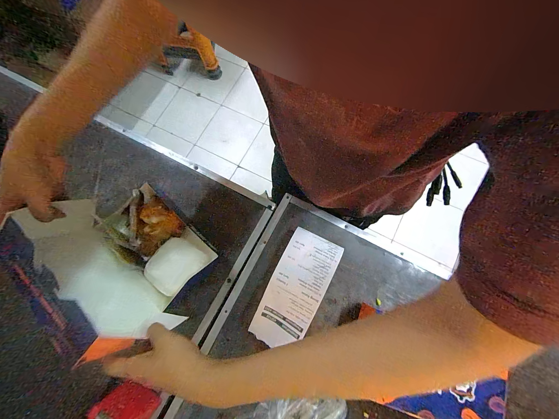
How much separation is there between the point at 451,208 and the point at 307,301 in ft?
0.943

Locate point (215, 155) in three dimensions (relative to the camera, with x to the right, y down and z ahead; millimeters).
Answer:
(-361, -309, 1357)

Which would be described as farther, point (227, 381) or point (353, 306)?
point (353, 306)

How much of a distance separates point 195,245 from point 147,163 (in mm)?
200

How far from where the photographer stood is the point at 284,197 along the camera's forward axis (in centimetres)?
42.8

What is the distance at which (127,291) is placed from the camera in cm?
34.9

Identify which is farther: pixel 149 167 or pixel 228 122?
pixel 228 122

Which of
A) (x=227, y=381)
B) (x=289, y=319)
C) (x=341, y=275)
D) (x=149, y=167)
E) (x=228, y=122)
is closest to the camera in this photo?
(x=227, y=381)

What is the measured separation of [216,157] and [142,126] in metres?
0.460

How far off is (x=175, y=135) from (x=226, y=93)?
0.402 m

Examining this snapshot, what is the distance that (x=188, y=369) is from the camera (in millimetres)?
230

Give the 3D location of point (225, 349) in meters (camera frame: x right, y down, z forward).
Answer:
(-0.083, 0.217, 0.369)

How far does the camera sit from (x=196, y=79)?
1.469 metres

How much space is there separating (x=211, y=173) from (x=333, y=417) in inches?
16.55

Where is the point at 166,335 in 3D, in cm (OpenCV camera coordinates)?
(-12.2, 13.6, 25.9)

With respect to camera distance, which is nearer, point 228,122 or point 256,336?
point 256,336

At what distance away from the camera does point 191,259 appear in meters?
0.402

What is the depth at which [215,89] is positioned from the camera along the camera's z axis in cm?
146.5

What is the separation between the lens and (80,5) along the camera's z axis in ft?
3.869

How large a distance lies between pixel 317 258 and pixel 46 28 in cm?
144.5

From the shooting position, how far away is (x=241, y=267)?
40.5 centimetres

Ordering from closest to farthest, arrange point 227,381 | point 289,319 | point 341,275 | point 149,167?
point 227,381, point 289,319, point 341,275, point 149,167

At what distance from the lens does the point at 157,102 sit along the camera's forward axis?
1415mm
